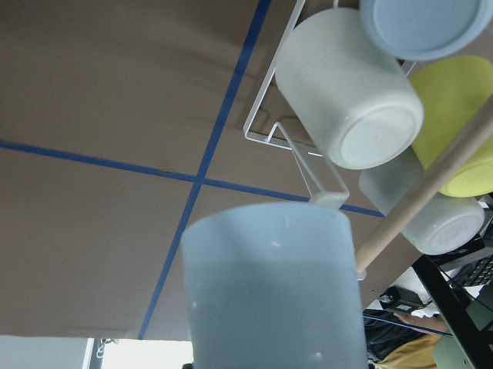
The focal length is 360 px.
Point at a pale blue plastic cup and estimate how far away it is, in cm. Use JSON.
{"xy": [270, 293], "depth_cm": 9.7}
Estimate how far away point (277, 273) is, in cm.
9.6
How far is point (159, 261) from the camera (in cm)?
50.4
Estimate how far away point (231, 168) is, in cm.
40.9
